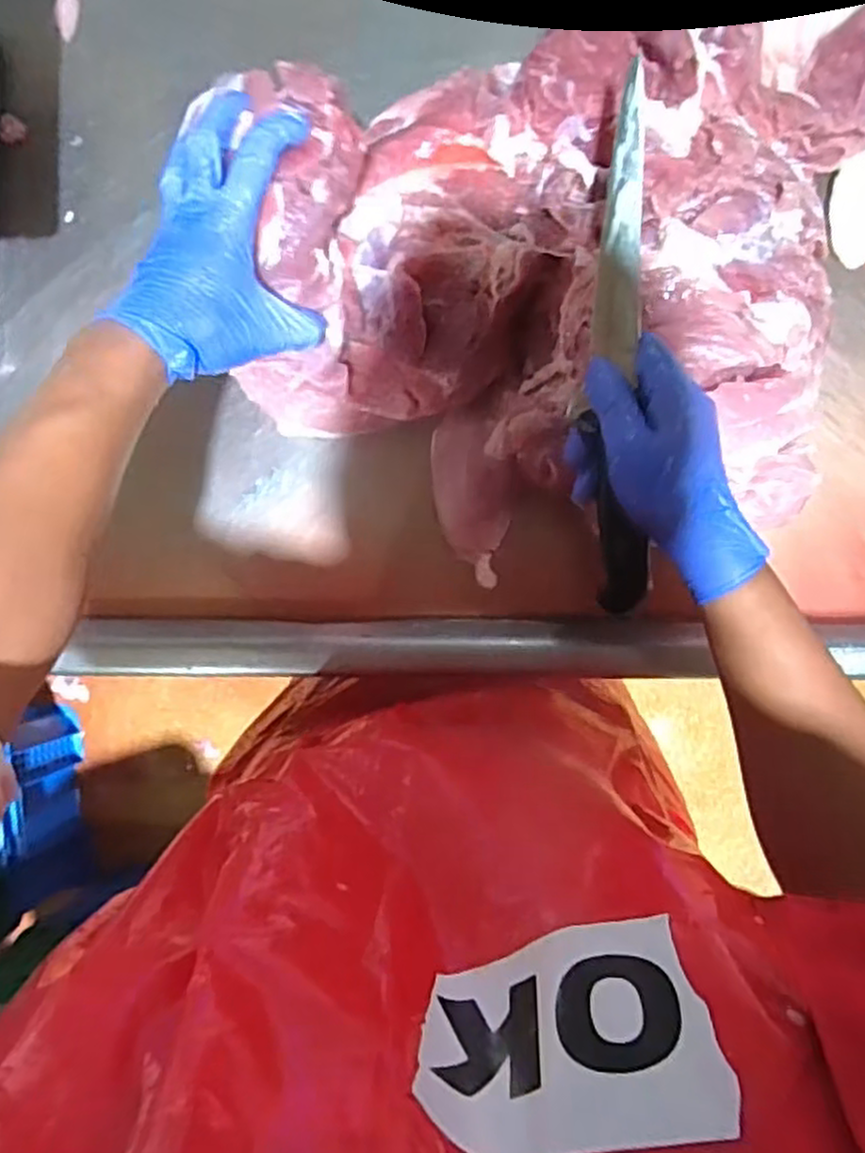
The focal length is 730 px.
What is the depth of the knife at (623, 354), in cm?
43.0
